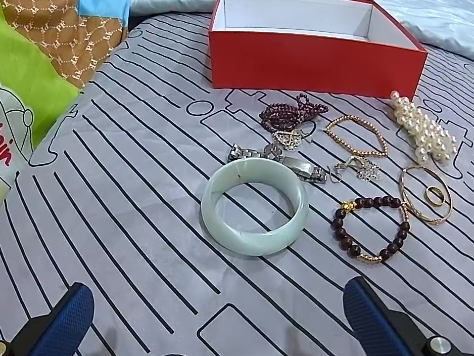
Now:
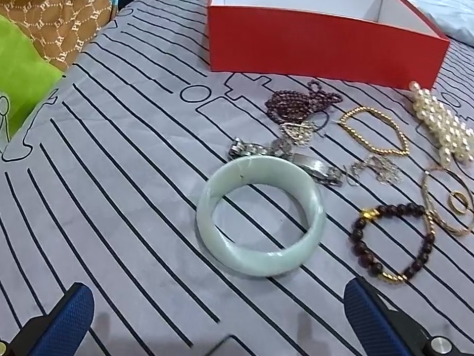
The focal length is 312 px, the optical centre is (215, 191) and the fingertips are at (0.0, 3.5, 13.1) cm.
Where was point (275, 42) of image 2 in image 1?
[268, 61]
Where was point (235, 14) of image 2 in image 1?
[234, 38]
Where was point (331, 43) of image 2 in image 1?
[318, 60]
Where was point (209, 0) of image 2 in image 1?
[212, 23]
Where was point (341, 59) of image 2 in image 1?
[329, 74]
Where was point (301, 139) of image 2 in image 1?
[291, 145]
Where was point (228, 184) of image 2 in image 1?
[227, 183]
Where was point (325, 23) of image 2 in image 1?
[314, 43]
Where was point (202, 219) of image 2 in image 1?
[206, 211]
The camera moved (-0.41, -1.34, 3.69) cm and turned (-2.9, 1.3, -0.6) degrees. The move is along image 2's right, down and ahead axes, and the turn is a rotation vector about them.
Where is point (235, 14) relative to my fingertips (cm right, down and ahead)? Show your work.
Same point in image 1: (234, 38)
Lens distortion: too large to triangulate
Depth by eye ~ 22.2 cm
Right of the camera ~ 1.6 cm
Down from the camera ~ -14.2 cm
From the fingertips = (right, down, depth) - fingertips = (1.6, -14.2, 22.2) - (0.0, 3.5, 13.1) = (1.6, -17.7, 9.1) cm
Would closing now pinch that exact spot? no
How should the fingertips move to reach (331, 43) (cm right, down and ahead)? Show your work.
Same point in image 1: (318, 60)
Lens distortion: too large to triangulate
Depth by eye ~ 23.1 cm
Right of the camera ~ 9.9 cm
Down from the camera ~ -12.6 cm
From the fingertips = (right, down, depth) - fingertips = (9.9, -12.6, 23.1) - (0.0, 3.5, 13.1) = (9.9, -16.1, 10.0) cm
Would closing now pinch that exact spot? no
